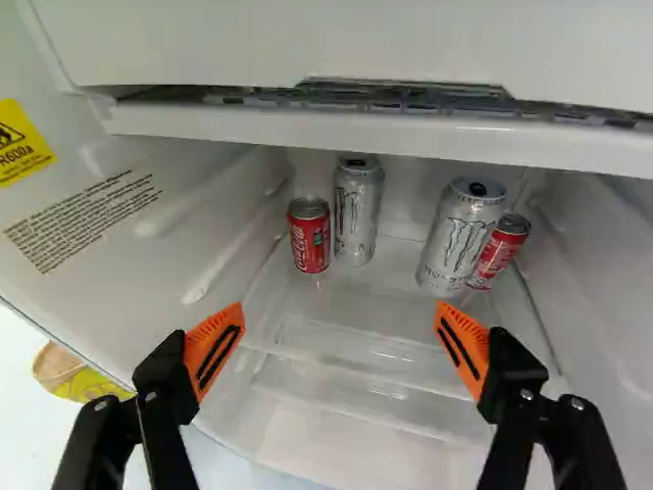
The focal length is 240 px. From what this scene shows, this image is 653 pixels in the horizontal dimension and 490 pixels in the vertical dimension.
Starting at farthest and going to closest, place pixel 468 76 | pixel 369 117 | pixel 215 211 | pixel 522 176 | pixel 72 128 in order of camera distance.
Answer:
pixel 522 176 → pixel 215 211 → pixel 72 128 → pixel 369 117 → pixel 468 76

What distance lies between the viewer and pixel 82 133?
0.135 metres

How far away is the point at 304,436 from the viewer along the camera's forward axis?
1.734 feet

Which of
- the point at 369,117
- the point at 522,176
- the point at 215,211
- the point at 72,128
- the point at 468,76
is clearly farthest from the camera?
the point at 522,176

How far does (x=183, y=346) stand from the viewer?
124mm

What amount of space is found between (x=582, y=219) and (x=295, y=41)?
1.089ft

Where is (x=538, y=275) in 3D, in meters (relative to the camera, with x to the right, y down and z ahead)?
(0.271, 0.025, 0.324)

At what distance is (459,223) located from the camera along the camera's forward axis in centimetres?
25.3

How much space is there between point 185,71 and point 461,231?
257mm

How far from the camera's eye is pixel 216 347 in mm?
144

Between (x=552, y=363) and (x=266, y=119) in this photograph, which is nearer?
(x=266, y=119)

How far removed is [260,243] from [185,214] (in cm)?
14.2

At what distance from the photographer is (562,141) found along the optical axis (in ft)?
0.328

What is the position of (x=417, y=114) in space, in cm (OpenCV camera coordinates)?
(3.6, -6.3, 10.7)

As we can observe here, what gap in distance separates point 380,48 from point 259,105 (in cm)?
6.2

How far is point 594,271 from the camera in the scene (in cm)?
23.5

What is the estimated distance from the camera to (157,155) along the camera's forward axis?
0.603 feet

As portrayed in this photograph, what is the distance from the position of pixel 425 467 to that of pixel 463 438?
19.2cm

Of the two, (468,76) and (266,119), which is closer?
(468,76)

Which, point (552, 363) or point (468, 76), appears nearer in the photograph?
point (468, 76)

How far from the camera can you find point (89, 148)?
141 mm

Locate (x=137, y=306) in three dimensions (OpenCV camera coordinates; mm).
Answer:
(-159, 40, 190)

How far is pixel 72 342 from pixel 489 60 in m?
0.269
